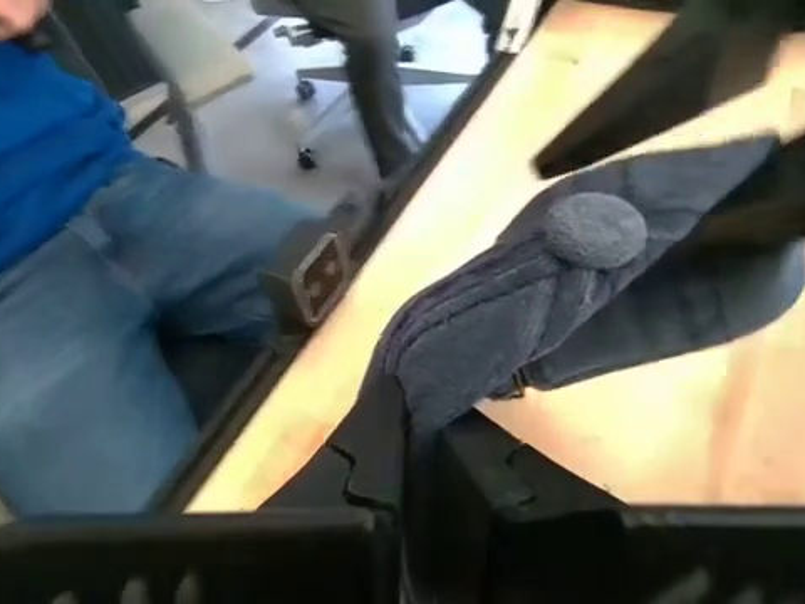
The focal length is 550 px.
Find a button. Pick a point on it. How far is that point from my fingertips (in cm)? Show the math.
Where the fingertips would meet: at (408, 394), depth ≈ 10.9 cm
Button: at (587, 230), depth ≈ 10.0 cm
Ahead = object depth − fingertip depth = 10.0 − 10.9 = -0.9 cm
Right of the fingertips ≈ 3.2 cm
Down from the fingertips ≈ -3.2 cm
Total distance = √(ahead² + right² + down²) = √((-0.9)² + 3.2² + (-3.2)²) = 4.6 cm
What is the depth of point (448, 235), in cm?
37.4
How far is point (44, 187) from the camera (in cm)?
61.4
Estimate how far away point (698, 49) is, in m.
0.138
